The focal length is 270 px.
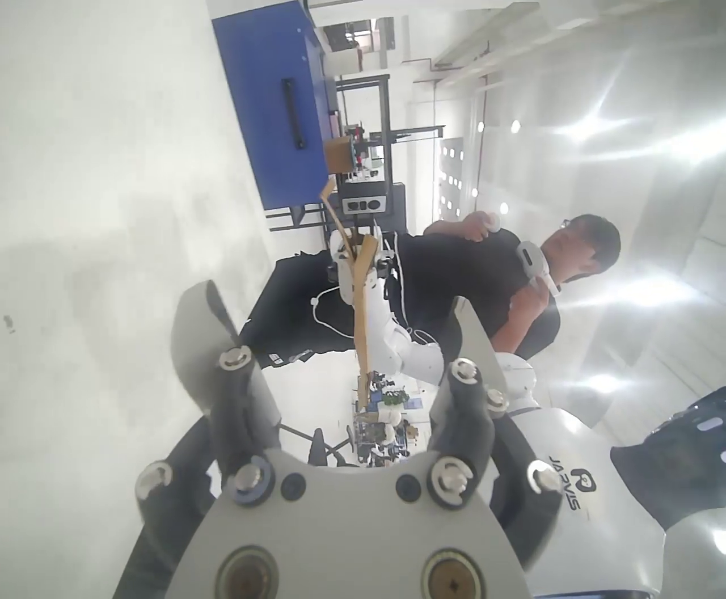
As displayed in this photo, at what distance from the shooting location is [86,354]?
0.681 ft

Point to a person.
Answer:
[511, 274]

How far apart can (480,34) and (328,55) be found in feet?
21.580

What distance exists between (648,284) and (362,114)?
210.78 inches

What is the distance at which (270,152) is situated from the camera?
0.636 meters

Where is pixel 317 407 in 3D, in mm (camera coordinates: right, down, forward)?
(-458, 1388, 3481)

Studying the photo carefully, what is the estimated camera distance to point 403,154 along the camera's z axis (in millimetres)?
5809

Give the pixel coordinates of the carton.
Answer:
(361, 295)

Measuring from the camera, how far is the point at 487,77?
560.0cm

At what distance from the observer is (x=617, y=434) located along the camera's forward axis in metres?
4.084

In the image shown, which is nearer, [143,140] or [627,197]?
[143,140]

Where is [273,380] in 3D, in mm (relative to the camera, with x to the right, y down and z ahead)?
(-685, 701, 2335)

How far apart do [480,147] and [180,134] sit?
23.876 ft

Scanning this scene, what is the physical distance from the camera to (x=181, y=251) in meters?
0.339

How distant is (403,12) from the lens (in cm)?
449.6

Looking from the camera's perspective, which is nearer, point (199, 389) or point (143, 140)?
point (199, 389)

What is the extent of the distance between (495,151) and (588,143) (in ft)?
6.645

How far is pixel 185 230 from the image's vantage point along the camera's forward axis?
0.350 m

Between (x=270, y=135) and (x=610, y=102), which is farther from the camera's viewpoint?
(x=610, y=102)
